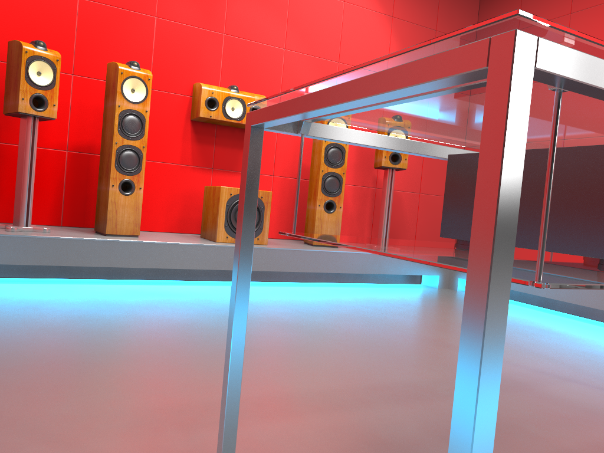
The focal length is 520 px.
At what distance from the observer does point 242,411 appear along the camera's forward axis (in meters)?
1.32

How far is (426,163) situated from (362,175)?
28.2 inches

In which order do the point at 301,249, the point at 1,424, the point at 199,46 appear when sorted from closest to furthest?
the point at 1,424 → the point at 301,249 → the point at 199,46

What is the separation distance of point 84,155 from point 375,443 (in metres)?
2.98

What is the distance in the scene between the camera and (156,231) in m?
3.76

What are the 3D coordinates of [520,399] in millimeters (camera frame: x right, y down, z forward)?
(670, 530, 1603)

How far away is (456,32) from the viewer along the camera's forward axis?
0.45 meters

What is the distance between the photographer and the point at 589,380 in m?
1.88

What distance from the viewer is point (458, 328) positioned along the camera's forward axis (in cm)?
259

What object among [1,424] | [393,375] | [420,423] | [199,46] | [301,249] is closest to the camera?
[1,424]

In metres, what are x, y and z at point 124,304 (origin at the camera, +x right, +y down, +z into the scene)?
(-0.83, 0.36, 2.44)

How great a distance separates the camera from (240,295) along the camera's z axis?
874 millimetres

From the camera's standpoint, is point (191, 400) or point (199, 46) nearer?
point (191, 400)

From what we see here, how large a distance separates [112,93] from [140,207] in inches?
27.2

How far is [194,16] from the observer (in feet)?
12.4

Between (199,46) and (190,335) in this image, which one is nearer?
(190,335)

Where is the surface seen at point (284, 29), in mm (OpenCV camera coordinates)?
(-136, -1548, 4103)

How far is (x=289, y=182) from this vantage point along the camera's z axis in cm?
423

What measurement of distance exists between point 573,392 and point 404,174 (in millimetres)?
3201

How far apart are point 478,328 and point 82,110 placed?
3.56 meters

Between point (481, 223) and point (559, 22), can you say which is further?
point (559, 22)

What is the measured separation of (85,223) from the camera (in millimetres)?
3533

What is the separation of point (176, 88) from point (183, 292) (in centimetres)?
163
